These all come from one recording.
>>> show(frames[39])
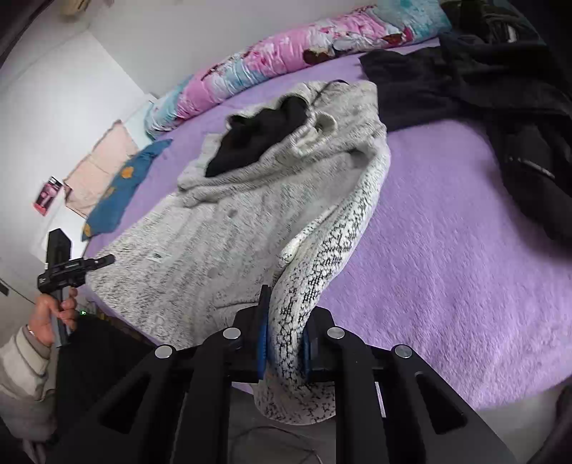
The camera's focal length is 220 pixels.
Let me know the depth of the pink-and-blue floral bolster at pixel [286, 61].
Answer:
About 74.6 centimeters
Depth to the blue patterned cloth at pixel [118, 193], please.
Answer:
About 86.6 centimeters
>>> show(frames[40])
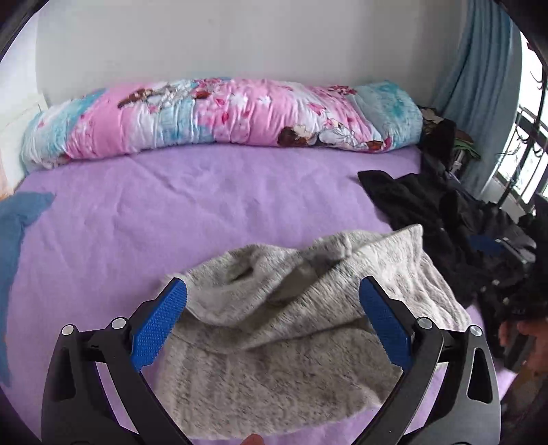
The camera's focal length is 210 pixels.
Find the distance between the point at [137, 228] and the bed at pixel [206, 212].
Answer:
About 16.7 centimeters
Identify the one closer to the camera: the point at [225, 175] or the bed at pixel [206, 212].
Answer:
The bed at pixel [206, 212]
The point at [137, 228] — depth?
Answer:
About 40.5 centimeters
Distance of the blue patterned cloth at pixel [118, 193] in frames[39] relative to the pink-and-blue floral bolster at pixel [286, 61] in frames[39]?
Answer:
About 101.9 centimeters
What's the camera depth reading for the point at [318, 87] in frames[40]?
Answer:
About 81.6 centimeters
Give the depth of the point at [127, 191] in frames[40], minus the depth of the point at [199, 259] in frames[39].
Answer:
12.7 centimeters
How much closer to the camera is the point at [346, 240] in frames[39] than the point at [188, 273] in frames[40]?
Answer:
22.8 centimeters
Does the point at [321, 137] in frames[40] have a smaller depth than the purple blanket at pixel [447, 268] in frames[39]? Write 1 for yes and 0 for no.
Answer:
0
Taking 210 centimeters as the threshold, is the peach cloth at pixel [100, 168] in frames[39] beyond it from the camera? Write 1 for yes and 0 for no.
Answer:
0
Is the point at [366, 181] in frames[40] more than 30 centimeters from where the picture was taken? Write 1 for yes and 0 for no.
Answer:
1
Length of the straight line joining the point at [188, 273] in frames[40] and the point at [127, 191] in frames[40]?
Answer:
About 33.2 centimeters
